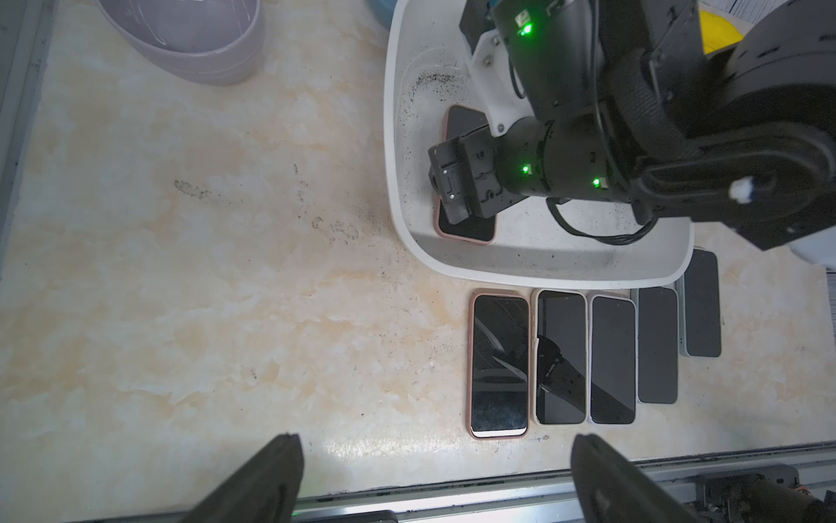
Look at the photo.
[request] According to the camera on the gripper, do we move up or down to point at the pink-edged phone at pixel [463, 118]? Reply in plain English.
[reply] To face the pink-edged phone at pixel [463, 118] head-on, the arm should shift in its camera frame up.
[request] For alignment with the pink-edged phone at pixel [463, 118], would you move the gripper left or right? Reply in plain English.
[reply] To grasp the pink-edged phone at pixel [463, 118], the jaws have to slide right.
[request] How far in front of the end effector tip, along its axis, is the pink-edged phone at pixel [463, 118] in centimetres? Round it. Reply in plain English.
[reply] The gripper's remaining advance to be level with the pink-edged phone at pixel [463, 118] is 32 centimeters.
